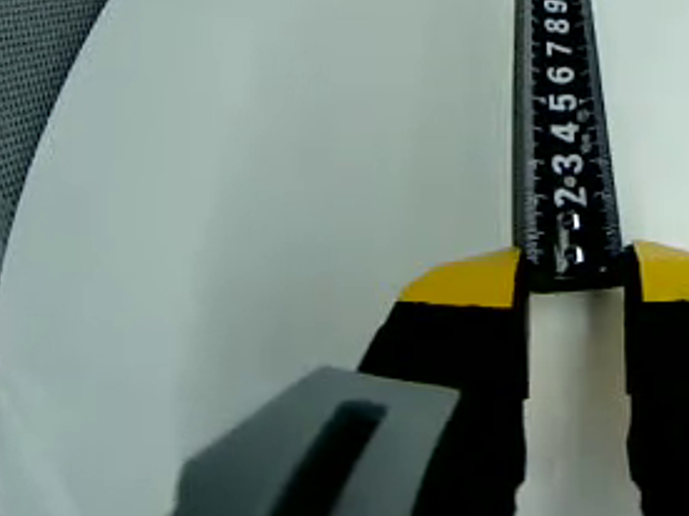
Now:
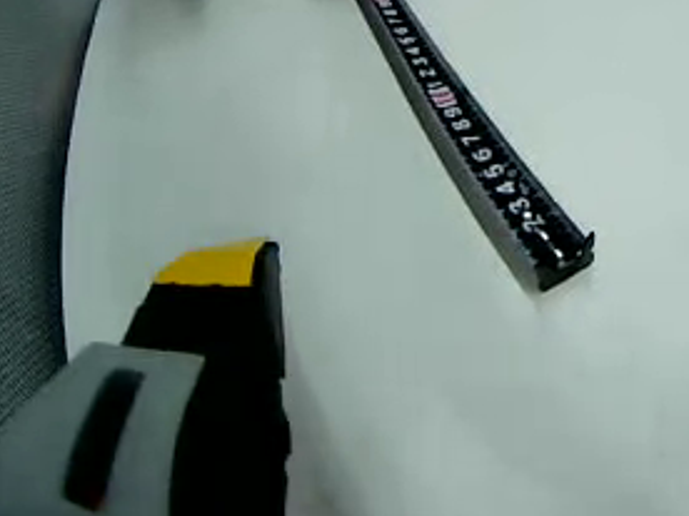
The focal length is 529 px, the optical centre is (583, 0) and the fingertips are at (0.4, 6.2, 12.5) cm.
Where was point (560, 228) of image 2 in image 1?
[599, 221]
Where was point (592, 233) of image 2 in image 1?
[633, 246]
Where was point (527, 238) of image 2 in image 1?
[550, 213]
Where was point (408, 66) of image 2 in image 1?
out of view
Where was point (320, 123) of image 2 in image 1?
out of view
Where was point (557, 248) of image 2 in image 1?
[581, 249]
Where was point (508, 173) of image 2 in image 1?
[578, 113]
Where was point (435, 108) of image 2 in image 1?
out of view
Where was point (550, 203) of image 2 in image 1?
[606, 178]
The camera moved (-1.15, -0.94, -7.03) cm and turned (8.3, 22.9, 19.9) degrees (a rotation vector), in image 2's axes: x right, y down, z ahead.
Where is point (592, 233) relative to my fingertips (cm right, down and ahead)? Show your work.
Match in image 1: (633, 246)
Lens distortion: noticeable, but triangulation still works here
Corrected for the turn = (633, 246) rotated by (-8.3, -22.9, -19.9) degrees = (521, 352)
Shift in y = 352 - 233 = 119 px
Pixels from centre = 352 - 0 = 352 px
Depth = (focal length * move down - pixels from centre * move ahead) / shift = (529 * (-0.94) - 352 * (-7.03)) / 119 = (-497.26 - (-2474.56)) / 119 = 1977.3 / 119 = 16.6 cm
Right of the camera: about 0.3 cm
Down from the camera: about 7.8 cm
Offset = (right, down, depth) - fingertips = (0.3, 7.8, 16.6) - (0.4, 6.2, 12.5) = (-0.1, 1.6, 4.1) cm
Between the fingers? no
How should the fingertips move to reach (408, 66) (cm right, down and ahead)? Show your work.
Match in image 1: out of view, so can't triangulate
Estimated depth: about 24.9 cm
Right of the camera: about -8.6 cm
Down from the camera: about 3.2 cm
Offset = (right, down, depth) - fingertips = (-8.6, 3.2, 24.9) - (0.4, 6.2, 12.5) = (-9.0, -3.0, 12.4) cm
Between the fingers? no
